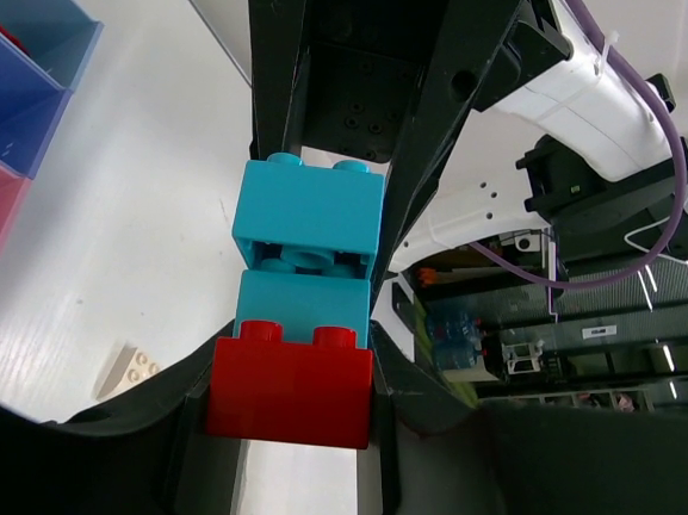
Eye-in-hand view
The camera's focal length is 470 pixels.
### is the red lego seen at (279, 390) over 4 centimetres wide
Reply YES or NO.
NO

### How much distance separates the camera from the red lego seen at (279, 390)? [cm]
9.1 centimetres.

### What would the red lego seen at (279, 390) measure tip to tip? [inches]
1.2 inches or so.

